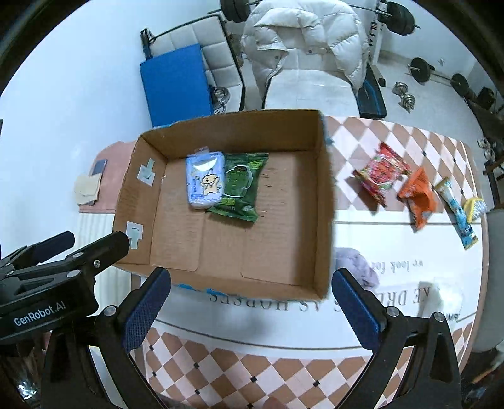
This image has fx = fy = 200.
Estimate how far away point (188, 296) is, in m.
0.33
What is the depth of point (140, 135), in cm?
31.0
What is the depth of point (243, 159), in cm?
32.5
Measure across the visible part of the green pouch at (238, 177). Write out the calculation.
Real size ≈ 11.3 cm
Endpoints: (232, 217), (243, 153)
Size in pixels = √((243 - 232)² + (217 - 153)²) = 65 px
